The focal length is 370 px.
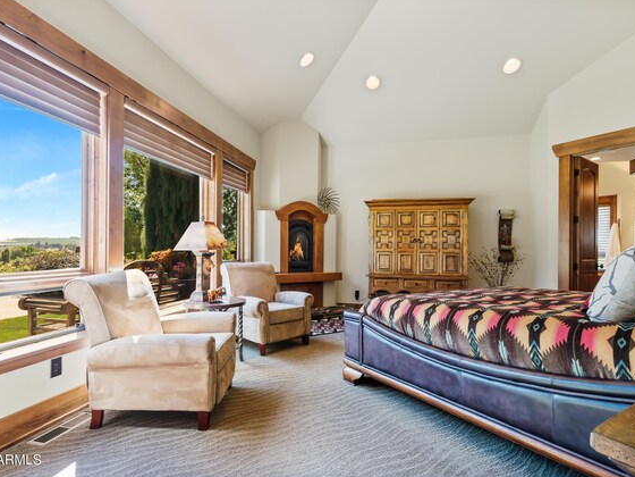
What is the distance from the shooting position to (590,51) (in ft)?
14.6

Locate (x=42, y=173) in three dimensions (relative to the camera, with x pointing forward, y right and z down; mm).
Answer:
(2404, -1809, -429)

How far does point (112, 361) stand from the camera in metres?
2.06

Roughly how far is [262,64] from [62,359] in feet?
11.6

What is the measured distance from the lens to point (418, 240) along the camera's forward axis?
5692 millimetres

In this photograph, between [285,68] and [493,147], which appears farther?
[493,147]

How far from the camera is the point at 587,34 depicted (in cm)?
426

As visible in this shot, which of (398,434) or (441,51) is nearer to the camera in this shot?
(398,434)

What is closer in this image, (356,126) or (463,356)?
(463,356)

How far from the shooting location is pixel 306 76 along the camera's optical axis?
501cm

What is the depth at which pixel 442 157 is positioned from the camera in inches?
244

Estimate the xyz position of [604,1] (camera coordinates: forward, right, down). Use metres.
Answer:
(3.92, 2.92, -2.41)

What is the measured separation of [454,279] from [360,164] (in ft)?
8.06

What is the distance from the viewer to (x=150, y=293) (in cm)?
260

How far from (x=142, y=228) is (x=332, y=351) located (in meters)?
2.20

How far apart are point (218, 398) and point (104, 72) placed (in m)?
2.40

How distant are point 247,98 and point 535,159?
431cm

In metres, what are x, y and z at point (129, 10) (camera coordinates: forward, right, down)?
(2.86, -1.46, -1.76)

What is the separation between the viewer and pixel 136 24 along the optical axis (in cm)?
303

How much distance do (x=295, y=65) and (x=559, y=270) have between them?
13.8 feet

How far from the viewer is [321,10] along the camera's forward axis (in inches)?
152

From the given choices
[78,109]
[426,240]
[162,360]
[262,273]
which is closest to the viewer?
[162,360]

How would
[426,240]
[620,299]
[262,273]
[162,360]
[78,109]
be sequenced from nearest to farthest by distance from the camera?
[620,299], [162,360], [78,109], [262,273], [426,240]
